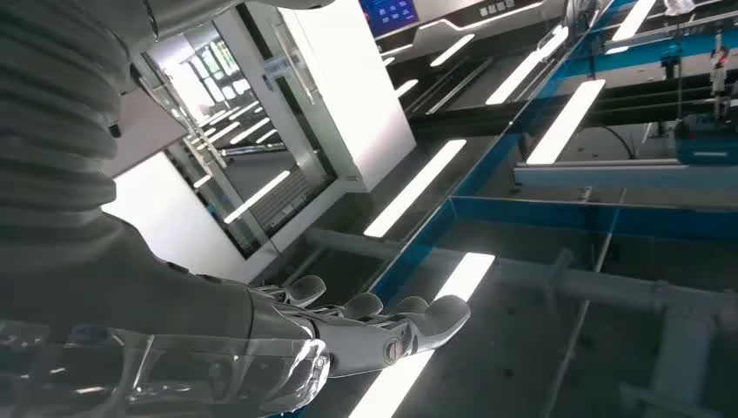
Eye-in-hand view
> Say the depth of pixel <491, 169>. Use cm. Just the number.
317
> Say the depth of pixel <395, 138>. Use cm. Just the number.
424
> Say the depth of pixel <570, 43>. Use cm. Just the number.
480
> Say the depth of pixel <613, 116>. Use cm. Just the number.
321
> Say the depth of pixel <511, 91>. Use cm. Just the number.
447
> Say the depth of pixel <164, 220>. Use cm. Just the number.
307
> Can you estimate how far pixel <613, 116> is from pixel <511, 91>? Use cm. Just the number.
146
